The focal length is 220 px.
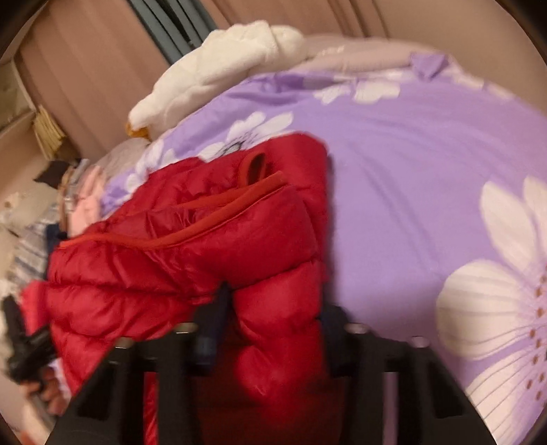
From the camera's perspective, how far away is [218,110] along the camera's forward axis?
41.7 cm

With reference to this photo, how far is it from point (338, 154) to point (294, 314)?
17.5 centimetres

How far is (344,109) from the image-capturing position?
283 millimetres

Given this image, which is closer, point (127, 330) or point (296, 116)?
point (127, 330)

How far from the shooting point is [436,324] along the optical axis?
80mm

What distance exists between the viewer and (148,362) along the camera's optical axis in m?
0.058

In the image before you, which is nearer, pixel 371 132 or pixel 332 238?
pixel 332 238

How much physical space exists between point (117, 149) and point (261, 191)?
4.727 feet

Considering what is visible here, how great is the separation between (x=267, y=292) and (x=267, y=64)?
1.614ft

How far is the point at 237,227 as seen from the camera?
0.099 m

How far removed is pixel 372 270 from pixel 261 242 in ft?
0.241

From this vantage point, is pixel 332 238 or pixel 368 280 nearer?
pixel 368 280

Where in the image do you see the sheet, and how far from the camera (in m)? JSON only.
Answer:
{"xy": [429, 168], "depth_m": 0.147}

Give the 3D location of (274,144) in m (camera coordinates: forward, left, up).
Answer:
(0.179, -0.001, 0.068)

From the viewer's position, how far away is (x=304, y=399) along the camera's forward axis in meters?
0.069

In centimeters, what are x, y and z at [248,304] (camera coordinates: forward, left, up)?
(9.9, 1.2, -4.0)

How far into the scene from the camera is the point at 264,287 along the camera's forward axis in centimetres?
10.2

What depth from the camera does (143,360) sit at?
0.190ft
